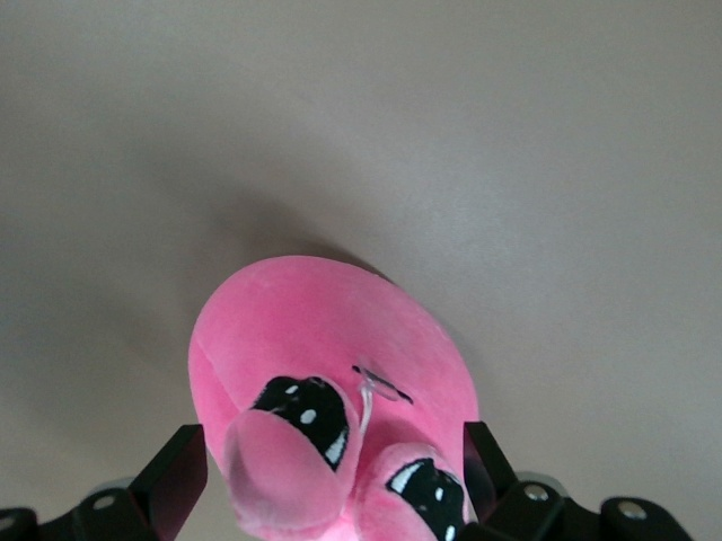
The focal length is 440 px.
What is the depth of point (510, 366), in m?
0.33
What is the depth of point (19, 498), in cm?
35.0
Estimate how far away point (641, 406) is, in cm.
33.0
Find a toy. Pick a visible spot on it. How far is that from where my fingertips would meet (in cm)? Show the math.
Where the fingertips would meet: at (335, 431), depth ≈ 16.4 cm
Toy: at (334, 397), depth ≈ 17.0 cm
Ahead = object depth - fingertip depth = 17.0 - 16.4 = 0.6 cm
Right of the fingertips ≈ -0.1 cm
Down from the fingertips ≈ -1.1 cm
Total distance = sqrt(ahead^2 + right^2 + down^2) = sqrt(0.6^2 + (-0.1)^2 + (-1.1)^2) = 1.3 cm
